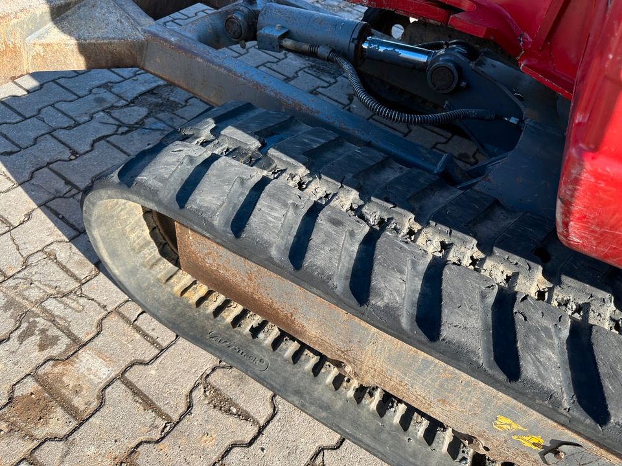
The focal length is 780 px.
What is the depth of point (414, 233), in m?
1.172
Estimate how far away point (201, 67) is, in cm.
158.5
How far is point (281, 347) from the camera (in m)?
1.460
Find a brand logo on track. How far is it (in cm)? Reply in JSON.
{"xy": [237, 350], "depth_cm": 145.3}
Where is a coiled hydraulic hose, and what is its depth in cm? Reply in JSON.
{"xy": [372, 99], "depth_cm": 162.1}
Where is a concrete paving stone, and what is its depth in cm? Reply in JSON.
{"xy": [94, 366], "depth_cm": 149.2}
